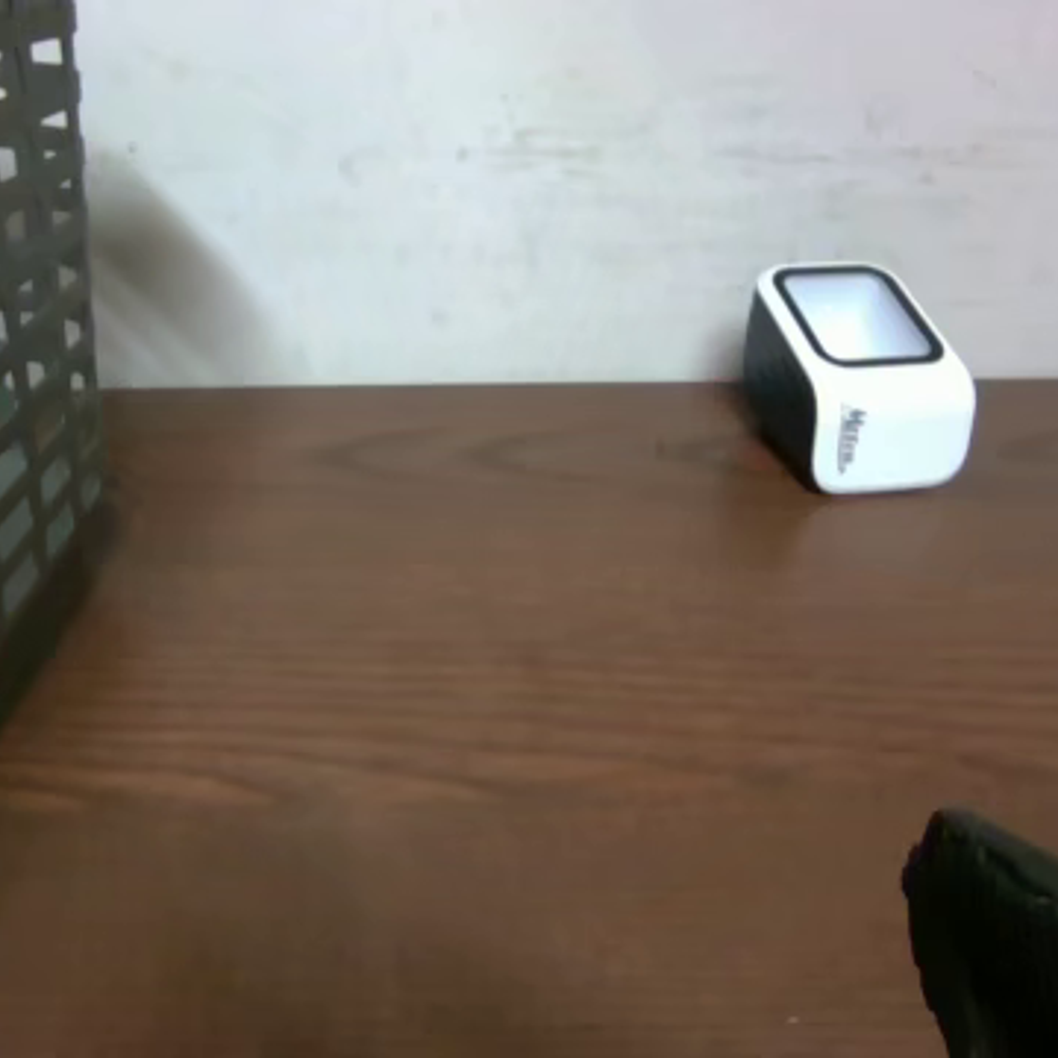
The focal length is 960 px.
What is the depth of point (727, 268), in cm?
58.3
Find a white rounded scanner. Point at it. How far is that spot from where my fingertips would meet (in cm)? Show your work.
Where the fingertips would meet: pixel (430, 868), depth ≈ 9.5 cm
White rounded scanner: pixel (859, 383), depth ≈ 46.7 cm
Ahead = object depth − fingertip depth = 46.7 − 9.5 = 37.2 cm
Right of the fingertips ≈ 20.7 cm
Down from the fingertips ≈ -10.6 cm
Distance = √(ahead² + right² + down²) = √(37.2² + 20.7² + (-10.6)²) = 43.9 cm
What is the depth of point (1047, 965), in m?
0.070
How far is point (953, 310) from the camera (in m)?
0.604
